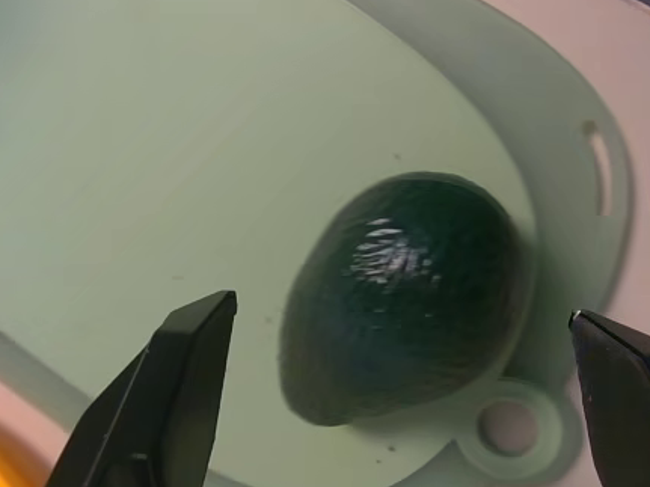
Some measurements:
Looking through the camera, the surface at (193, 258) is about 8.9 in away.
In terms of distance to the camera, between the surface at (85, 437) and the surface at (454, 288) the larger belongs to the surface at (454, 288).
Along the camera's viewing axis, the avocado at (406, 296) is 5.0 in out.
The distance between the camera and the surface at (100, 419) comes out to 3.3 in.
